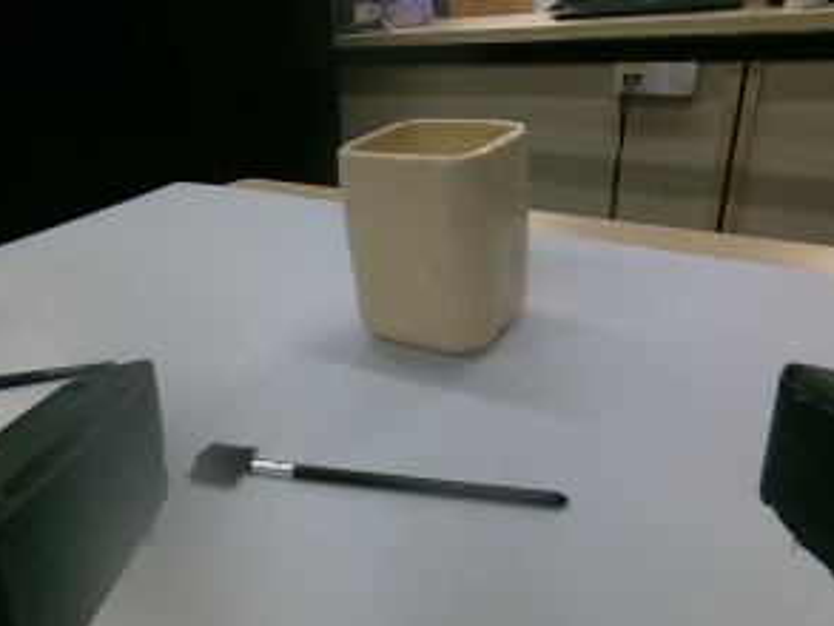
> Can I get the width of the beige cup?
9.7 cm wide.
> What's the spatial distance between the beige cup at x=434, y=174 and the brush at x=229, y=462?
About 16.0 cm apart.
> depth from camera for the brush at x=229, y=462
The depth is 27.6 cm.
